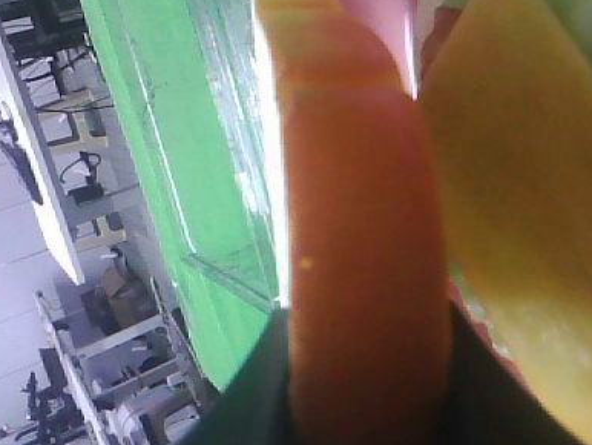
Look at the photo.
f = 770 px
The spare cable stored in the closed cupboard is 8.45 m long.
- Estimate how far from the lens point (459,326) is.
- 0.106 metres
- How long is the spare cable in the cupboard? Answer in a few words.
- 8.45 m
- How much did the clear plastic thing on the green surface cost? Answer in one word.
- Unknown
- For this image, determine the depth of point (318,62).
- 0.103 metres
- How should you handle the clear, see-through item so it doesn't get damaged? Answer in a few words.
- Gently, without squeezing hard
- Camera distance of the spot at pixel (353,267)?
- 0.085 metres
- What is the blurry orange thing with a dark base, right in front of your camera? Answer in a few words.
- Probably one of your gripper's fingers
